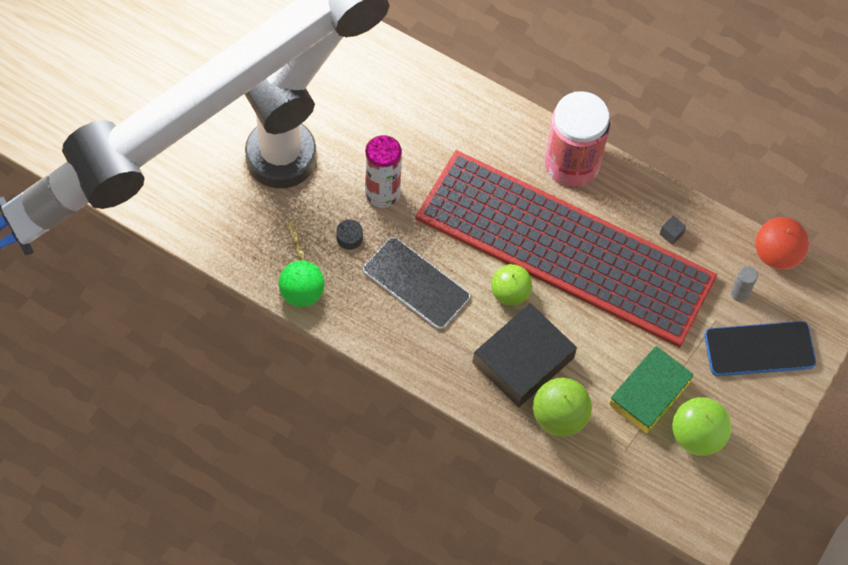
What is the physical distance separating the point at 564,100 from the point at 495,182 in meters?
0.173

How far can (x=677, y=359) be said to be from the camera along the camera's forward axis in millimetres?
2571

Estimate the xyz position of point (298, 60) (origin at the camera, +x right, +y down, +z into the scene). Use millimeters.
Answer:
(-172, -304, 2445)

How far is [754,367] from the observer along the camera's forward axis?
256.0 centimetres

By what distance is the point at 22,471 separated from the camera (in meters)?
3.439

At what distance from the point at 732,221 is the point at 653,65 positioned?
4.138 feet

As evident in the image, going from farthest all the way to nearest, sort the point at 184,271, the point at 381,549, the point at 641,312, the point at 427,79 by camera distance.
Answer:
the point at 184,271 > the point at 381,549 > the point at 427,79 > the point at 641,312

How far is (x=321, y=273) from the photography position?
2.568 m

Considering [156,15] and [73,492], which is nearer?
[156,15]

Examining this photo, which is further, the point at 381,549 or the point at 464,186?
the point at 381,549

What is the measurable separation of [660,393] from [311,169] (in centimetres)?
61.7

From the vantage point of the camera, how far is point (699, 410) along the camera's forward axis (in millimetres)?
2461

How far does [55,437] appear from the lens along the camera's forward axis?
11.388 ft

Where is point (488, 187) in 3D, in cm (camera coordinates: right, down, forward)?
(9.7, -14.2, 266.4)

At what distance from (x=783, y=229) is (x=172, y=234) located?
0.894 m

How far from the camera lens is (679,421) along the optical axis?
2.469 metres

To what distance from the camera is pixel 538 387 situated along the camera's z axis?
2.529m
